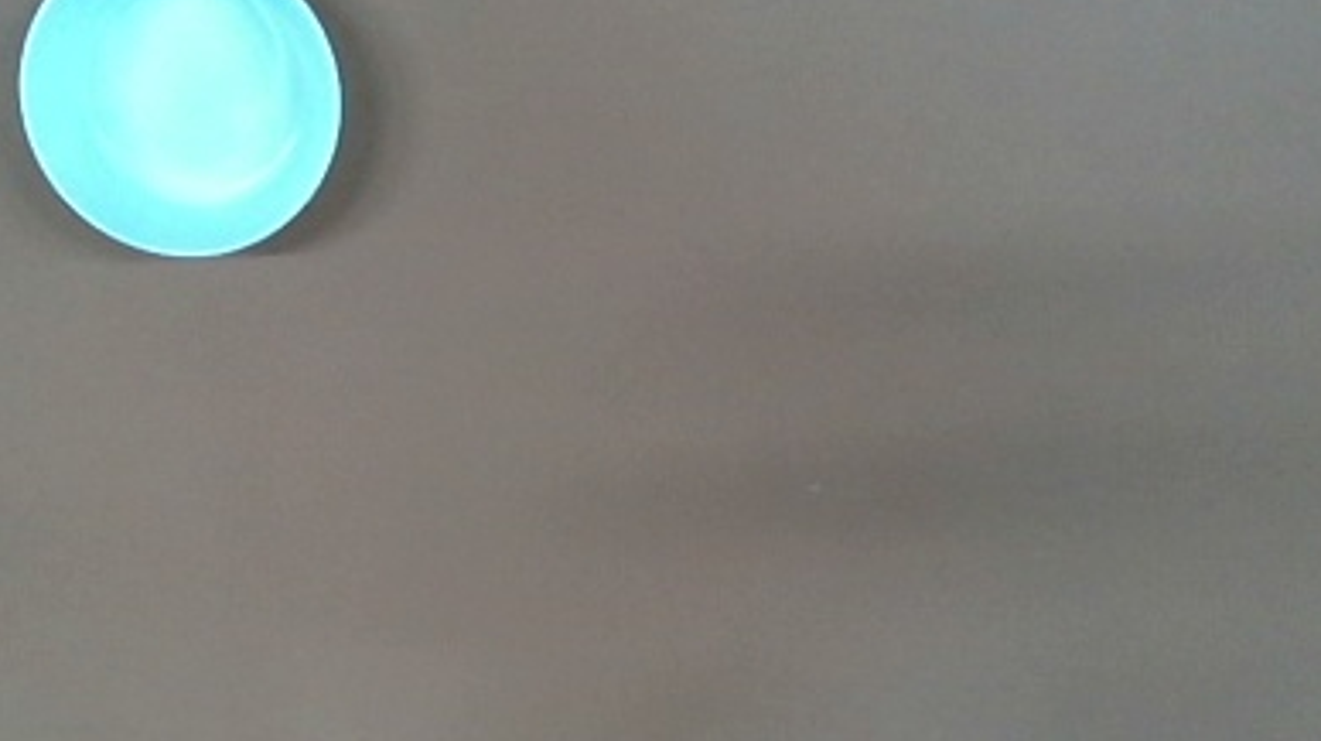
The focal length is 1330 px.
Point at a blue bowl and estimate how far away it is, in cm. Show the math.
Pixel: (182, 97)
Edge pixels: (22, 95), (339, 95)
Size in the image = 339 − 22 = 317 px
Real size ≈ 12.0 cm
Distance = focal length × real size ÷ size in the image = 1330 × 12.0 ÷ 317 = 50.3 cm
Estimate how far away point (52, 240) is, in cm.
55.8
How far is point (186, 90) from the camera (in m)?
0.54
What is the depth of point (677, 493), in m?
0.61
